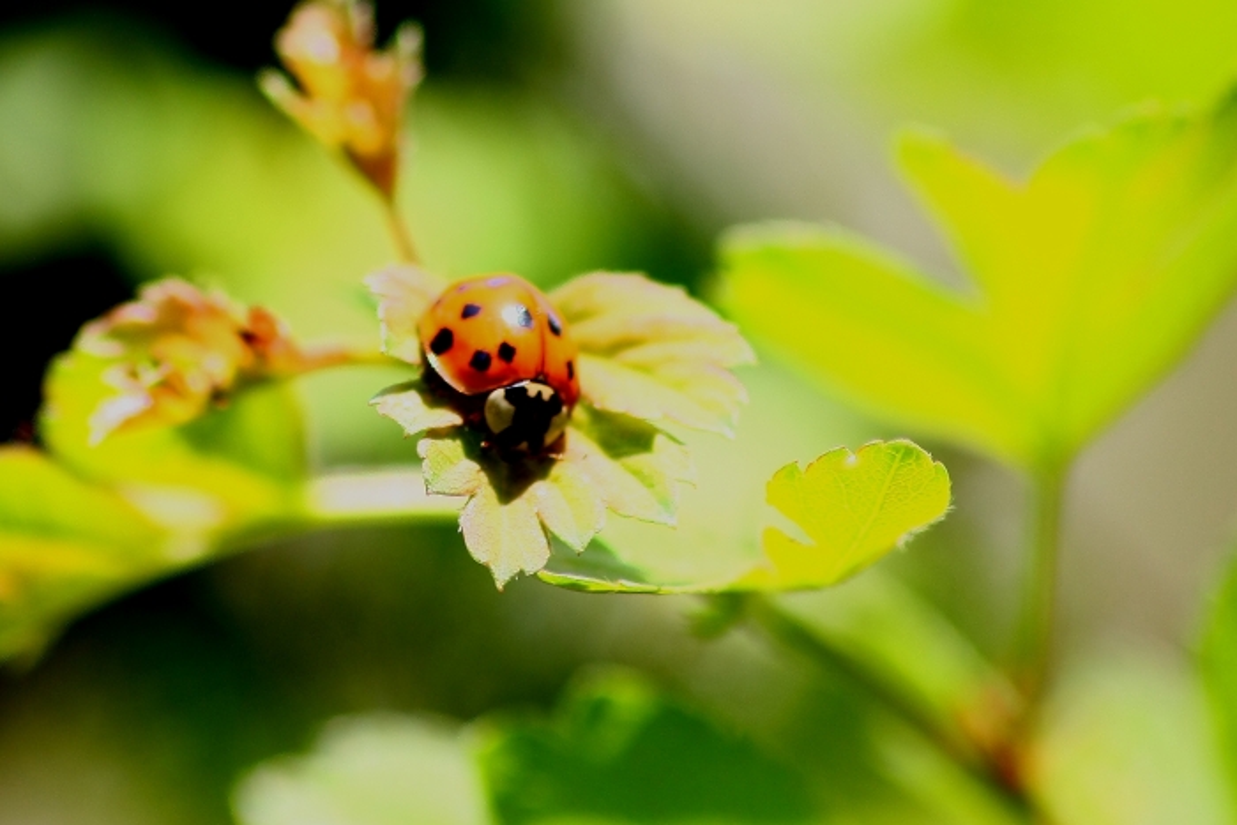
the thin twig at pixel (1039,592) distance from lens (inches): 3
